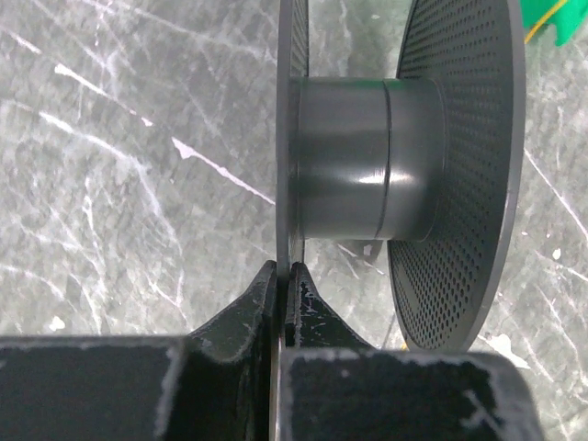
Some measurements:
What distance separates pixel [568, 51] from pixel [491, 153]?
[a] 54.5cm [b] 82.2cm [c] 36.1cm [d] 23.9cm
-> d
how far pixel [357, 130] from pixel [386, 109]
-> 1.7cm
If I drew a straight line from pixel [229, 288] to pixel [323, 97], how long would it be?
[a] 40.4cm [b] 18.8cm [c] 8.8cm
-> b
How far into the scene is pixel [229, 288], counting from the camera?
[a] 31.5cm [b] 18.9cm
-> a
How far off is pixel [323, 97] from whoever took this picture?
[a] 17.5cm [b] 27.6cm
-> a
